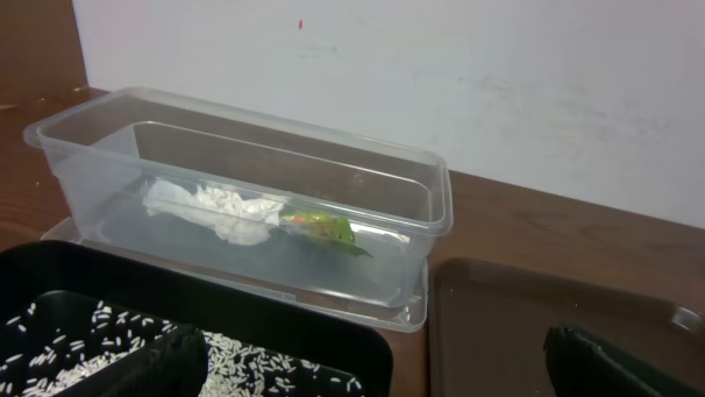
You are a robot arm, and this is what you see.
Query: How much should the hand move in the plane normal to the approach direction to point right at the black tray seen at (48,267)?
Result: left: 23.8 cm / down: 8.5 cm
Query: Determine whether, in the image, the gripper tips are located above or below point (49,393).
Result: above
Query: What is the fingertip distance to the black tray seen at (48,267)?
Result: 29.7 cm
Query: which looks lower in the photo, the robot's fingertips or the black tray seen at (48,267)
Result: the robot's fingertips
